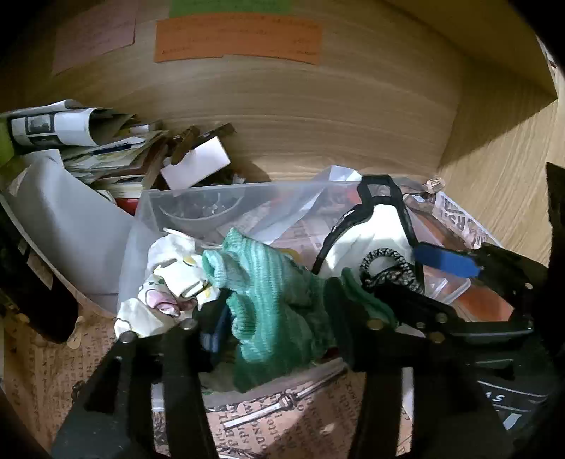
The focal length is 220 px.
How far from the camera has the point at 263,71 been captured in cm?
21.6

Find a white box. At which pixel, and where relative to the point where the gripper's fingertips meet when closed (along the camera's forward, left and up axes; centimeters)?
(196, 166), offset (7.7, 9.0, 10.0)

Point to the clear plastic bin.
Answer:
(212,201)

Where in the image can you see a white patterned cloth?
(170, 282)

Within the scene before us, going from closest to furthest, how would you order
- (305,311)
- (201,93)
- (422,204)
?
(305,311), (201,93), (422,204)

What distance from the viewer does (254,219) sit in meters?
0.24

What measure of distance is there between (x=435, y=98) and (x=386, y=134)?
0.14 m

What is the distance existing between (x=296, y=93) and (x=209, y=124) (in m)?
0.12

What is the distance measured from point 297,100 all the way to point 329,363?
0.974 ft

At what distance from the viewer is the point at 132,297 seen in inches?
3.67

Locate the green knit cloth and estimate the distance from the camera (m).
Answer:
[272,300], 0.090 m

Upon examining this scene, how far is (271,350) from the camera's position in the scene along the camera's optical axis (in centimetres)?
7.8

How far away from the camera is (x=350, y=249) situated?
0.607 feet

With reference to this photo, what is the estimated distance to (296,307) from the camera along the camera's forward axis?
0.10 m

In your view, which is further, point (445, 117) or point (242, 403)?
point (445, 117)

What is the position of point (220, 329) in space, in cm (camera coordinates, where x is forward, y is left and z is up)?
(7.7, 2.5, -4.0)

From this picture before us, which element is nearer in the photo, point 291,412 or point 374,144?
point 291,412

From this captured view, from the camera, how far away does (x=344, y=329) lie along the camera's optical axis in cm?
7.7

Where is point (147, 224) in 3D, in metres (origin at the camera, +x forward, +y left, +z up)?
(0.151, 0.109, 0.003)

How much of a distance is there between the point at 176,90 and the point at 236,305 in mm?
259

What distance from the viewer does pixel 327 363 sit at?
146 millimetres
